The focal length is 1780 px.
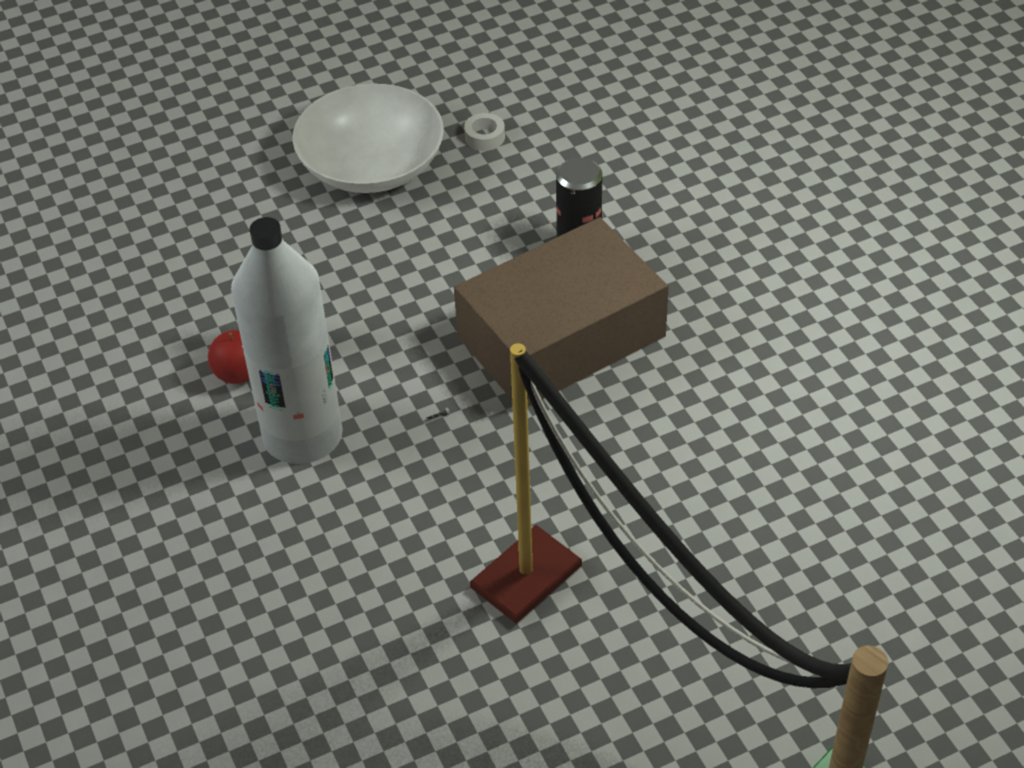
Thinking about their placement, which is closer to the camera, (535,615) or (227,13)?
(535,615)

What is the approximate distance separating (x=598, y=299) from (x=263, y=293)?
40.1 cm

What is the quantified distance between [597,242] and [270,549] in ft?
1.669

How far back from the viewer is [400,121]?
2261mm

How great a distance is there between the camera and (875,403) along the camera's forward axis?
6.419 feet

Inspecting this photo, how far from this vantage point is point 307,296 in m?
1.757

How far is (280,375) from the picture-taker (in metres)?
1.813

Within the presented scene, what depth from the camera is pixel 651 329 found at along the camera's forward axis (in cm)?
200.4

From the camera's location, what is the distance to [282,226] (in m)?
2.167

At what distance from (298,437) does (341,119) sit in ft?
1.777

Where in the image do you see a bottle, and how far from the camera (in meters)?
(286, 348), 1.784 meters

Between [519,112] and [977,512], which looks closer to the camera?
[977,512]

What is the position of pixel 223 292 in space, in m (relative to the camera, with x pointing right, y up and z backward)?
(-0.340, 0.108, -2.096)

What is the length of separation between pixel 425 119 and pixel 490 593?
2.339 ft

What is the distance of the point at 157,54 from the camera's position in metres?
2.393

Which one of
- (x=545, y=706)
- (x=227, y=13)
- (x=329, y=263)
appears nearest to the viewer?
(x=545, y=706)

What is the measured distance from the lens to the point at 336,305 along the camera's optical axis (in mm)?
2077

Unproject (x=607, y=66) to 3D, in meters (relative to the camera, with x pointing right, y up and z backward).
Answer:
(0.126, 0.420, -2.350)
